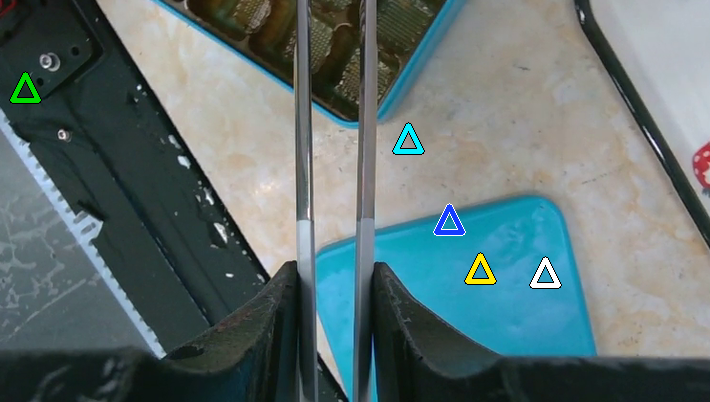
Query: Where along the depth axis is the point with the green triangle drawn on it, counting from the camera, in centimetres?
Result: 31.8 cm.
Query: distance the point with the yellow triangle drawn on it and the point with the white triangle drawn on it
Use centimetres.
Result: 4.3 cm.
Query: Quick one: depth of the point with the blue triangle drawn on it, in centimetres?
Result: 28.7 cm.
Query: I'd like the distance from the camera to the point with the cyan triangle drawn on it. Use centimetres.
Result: 28.6 cm.
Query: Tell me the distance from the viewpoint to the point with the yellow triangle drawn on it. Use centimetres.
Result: 28.9 cm.
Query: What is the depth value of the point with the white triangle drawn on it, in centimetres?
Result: 28.2 cm.
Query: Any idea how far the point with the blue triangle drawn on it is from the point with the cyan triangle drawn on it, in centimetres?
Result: 6.3 cm.
